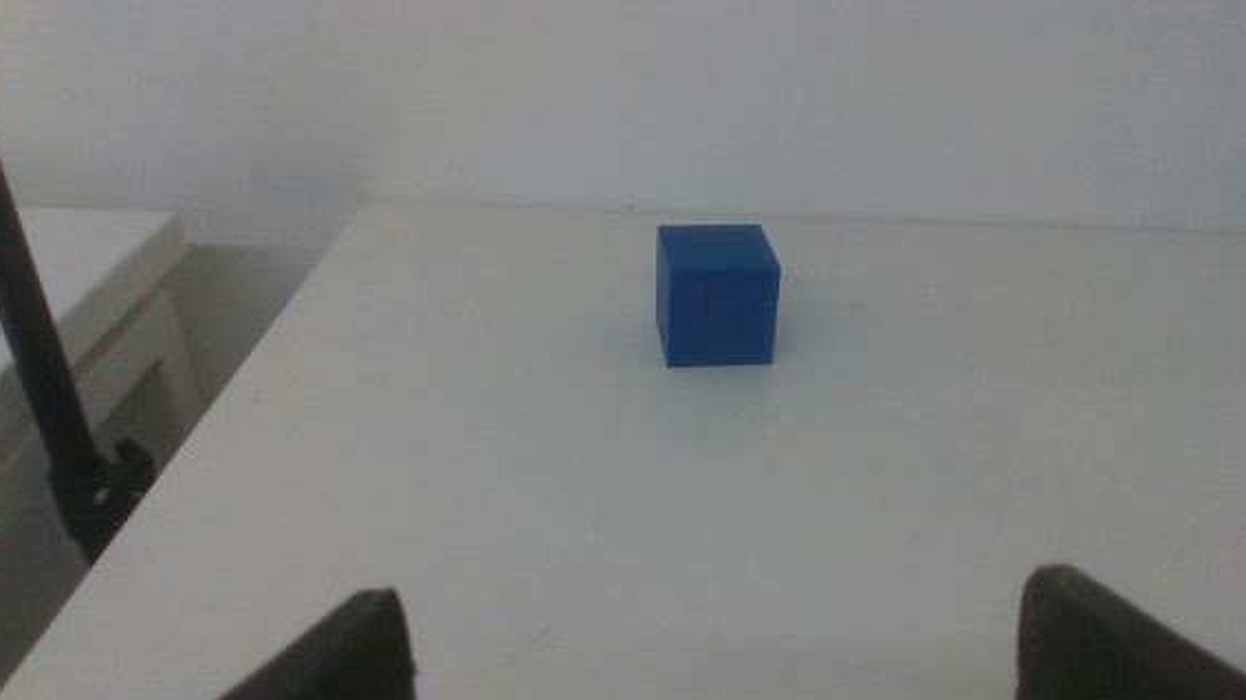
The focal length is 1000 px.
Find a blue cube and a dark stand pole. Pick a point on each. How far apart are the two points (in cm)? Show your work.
Blue cube: at (718, 296), depth ≈ 45.0 cm
Dark stand pole: at (40, 377), depth ≈ 43.4 cm
Difference in the image plane ≈ 29.7 cm
Depth difference = 45.0 − 43.4 = 1.6 cm
Distance = √(difference in the image plane² + depth difference²) = √(29.7² + 1.6²) = 29.7 cm
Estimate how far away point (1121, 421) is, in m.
0.44
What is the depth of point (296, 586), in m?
0.34
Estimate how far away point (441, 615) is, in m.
0.33
